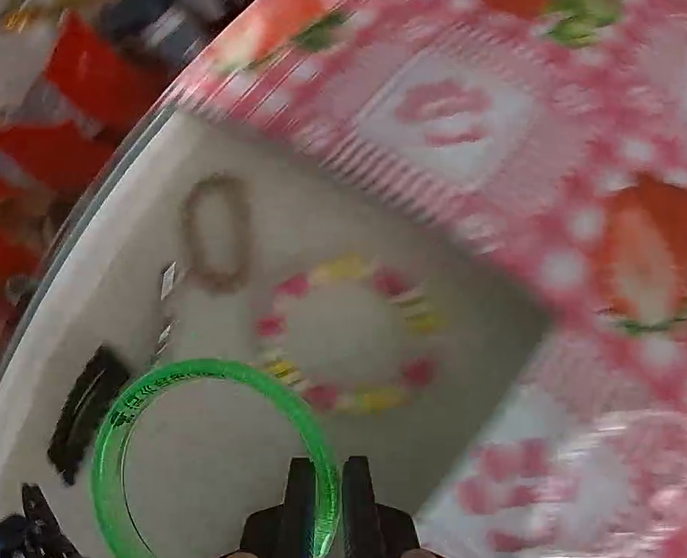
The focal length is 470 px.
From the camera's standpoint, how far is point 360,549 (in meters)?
0.077

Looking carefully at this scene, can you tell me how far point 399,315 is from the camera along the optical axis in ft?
0.607

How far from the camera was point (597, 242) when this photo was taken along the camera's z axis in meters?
0.179

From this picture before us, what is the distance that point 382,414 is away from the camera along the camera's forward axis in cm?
17.5

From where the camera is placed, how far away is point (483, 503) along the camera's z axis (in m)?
0.159

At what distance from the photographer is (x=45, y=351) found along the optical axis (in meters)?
0.229

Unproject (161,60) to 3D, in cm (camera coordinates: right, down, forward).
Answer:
(-21.9, -28.2, 50.5)

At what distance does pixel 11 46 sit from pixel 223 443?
2.287ft

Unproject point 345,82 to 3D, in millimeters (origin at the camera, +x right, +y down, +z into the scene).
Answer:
(2, -110, 242)

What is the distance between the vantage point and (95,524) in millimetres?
193

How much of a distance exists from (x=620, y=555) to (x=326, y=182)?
0.686ft

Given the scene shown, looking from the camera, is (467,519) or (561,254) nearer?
(467,519)

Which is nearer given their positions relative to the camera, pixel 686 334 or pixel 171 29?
pixel 686 334

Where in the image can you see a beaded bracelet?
(348, 333)

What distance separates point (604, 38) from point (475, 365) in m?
0.204

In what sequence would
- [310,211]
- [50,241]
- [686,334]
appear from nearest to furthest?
[686,334] < [310,211] < [50,241]

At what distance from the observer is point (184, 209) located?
23.3 cm

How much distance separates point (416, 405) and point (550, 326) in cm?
6.3

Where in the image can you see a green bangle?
[215,373]
